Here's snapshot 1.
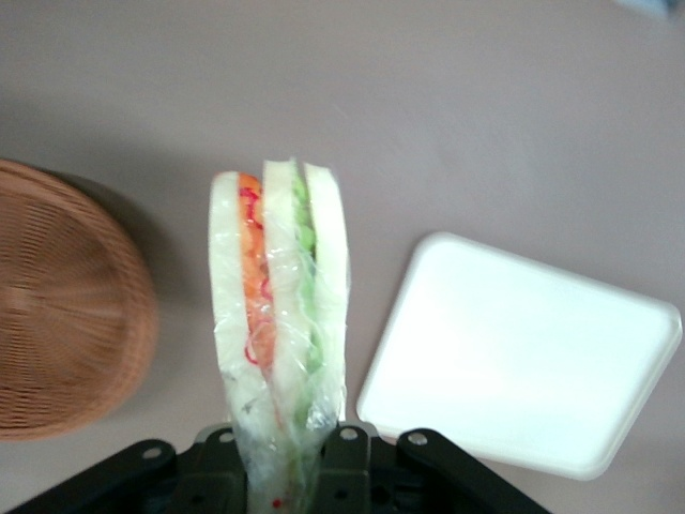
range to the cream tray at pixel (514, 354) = 53.1 cm.
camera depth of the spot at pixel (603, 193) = 48.8 cm.
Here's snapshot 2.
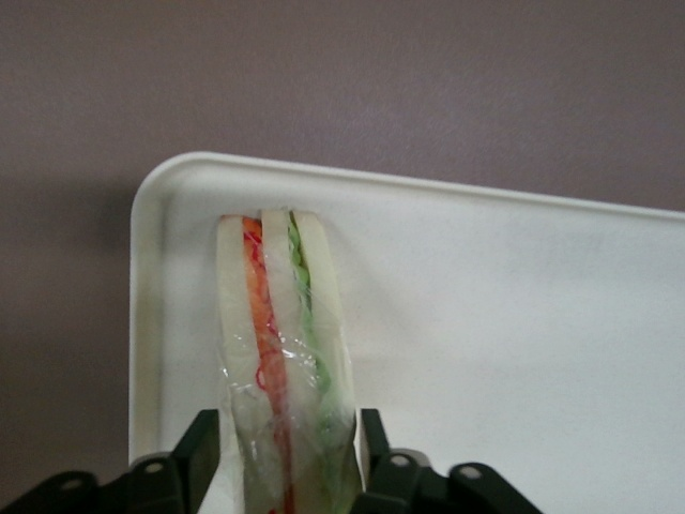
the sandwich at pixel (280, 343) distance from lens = 15.8 cm.
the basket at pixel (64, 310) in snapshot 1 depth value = 44.1 cm.
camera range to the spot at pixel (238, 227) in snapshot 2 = 19.5 cm.
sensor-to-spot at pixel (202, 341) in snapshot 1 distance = 48.3 cm.
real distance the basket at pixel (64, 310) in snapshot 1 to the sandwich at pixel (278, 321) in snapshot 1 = 43.2 cm.
